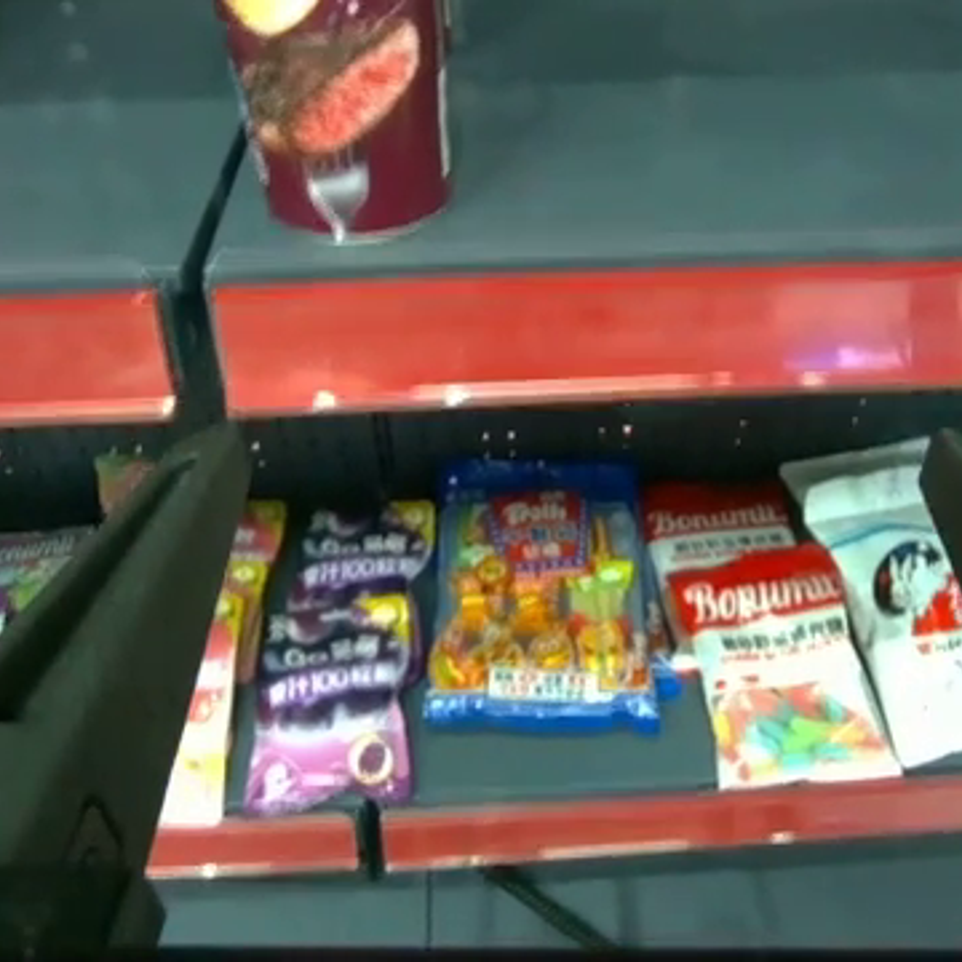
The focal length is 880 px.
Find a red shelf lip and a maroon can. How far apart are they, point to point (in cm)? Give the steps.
Red shelf lip: at (594, 335), depth ≈ 27.7 cm
Maroon can: at (340, 57), depth ≈ 24.3 cm
Difference in the image plane ≈ 10.2 cm
Depth difference = 27.7 − 24.3 = 3.4 cm
Distance = √(difference in the image plane² + depth difference²) = √(10.2² + 3.4²) = 10.8 cm
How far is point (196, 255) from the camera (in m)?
0.287
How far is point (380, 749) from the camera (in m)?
0.579
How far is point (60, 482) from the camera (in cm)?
73.9
